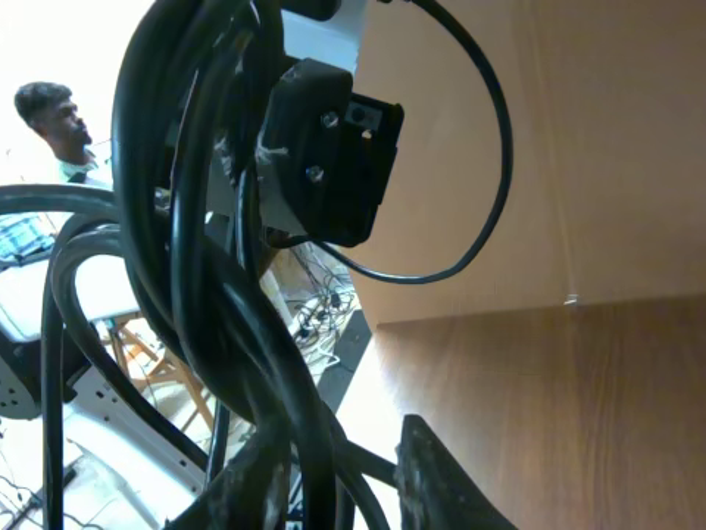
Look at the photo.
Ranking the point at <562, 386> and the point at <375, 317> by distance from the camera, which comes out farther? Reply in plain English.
The point at <375, 317> is further away.
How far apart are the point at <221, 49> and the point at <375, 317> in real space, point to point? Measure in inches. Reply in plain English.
I get 35.9 in.
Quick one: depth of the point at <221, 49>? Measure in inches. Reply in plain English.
About 4.0 in from the camera.
